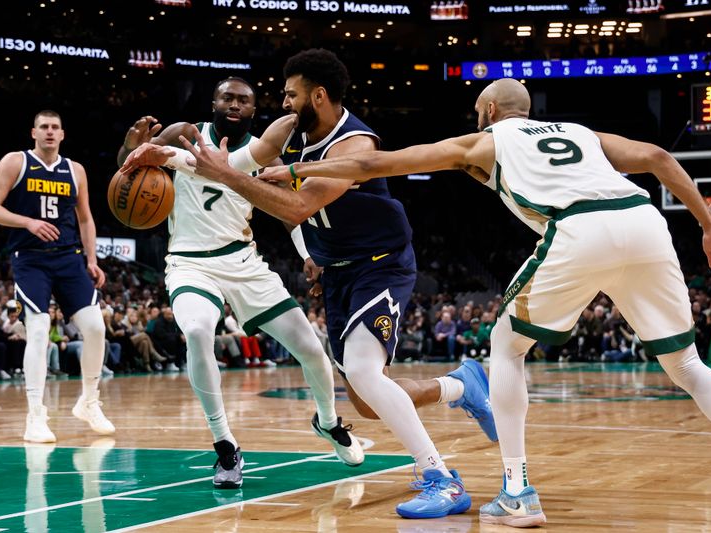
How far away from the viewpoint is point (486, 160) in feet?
13.6

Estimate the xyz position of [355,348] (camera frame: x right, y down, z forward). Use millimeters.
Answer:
(0, 370, 4719)

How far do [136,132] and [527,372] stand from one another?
11.9m

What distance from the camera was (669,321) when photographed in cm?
400

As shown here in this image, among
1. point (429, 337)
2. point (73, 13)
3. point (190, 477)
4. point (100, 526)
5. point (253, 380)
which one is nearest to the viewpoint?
point (100, 526)

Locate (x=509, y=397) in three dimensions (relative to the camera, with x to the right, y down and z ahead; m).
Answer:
(0.61, 0.52, 4.17)

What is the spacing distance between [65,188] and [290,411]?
301 centimetres

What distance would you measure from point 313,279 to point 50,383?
959cm

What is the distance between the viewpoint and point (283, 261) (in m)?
30.2

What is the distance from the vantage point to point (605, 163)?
4121 mm

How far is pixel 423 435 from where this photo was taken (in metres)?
4.65

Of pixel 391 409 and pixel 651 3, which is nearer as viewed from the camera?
pixel 391 409

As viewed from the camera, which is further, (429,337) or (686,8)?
(686,8)

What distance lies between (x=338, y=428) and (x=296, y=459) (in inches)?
25.2

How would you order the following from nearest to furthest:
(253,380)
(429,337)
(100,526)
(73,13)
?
1. (100,526)
2. (253,380)
3. (429,337)
4. (73,13)

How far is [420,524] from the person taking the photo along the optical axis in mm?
4118

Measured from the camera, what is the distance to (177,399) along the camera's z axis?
437 inches

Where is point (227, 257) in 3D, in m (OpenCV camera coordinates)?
(-0.72, -0.05, 5.86)

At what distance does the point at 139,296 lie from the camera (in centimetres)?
2255

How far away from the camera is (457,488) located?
4437 mm

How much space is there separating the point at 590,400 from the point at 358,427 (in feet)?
11.8

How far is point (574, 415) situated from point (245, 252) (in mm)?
4093

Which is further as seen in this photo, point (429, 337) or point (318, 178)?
point (429, 337)
